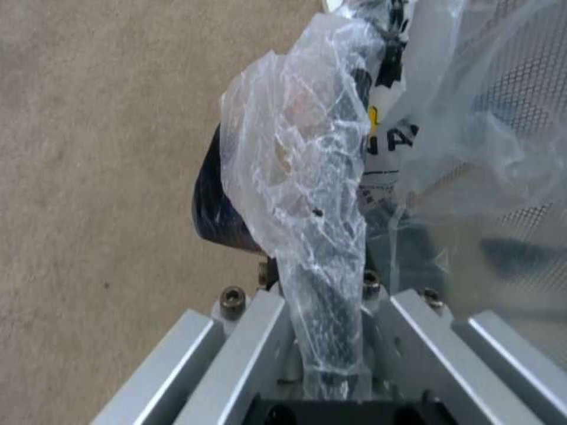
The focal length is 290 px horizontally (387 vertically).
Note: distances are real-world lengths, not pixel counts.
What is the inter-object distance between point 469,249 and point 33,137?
637 mm

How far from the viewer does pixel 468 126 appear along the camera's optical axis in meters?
0.214

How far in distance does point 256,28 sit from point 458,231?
1.554 ft

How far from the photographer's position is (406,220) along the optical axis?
0.922ft

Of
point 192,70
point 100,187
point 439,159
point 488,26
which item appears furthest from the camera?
point 192,70

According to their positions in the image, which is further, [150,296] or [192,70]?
[192,70]

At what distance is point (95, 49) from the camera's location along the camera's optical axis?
52.2cm

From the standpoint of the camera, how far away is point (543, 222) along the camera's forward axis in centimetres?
21.0

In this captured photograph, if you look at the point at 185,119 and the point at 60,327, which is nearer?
the point at 60,327

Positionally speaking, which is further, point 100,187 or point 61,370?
point 100,187

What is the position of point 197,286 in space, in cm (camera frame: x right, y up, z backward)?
(-13.8, -8.7, -45.8)

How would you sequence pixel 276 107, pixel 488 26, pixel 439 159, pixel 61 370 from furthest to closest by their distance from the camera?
pixel 61 370
pixel 439 159
pixel 488 26
pixel 276 107

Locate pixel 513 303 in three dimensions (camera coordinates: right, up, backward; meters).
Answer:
(0.192, -0.056, -0.239)

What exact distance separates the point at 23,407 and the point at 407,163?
51.8cm

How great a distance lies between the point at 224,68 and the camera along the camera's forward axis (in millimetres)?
543

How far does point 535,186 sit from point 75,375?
0.537m

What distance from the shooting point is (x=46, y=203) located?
0.443m

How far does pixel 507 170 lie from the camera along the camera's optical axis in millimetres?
214

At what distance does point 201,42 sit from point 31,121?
30.6 centimetres

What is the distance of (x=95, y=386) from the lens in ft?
1.292

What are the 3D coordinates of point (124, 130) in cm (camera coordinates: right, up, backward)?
(-27.6, 10.8, -49.5)

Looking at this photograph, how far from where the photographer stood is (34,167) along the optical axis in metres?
0.464

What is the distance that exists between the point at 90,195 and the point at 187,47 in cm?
26.5
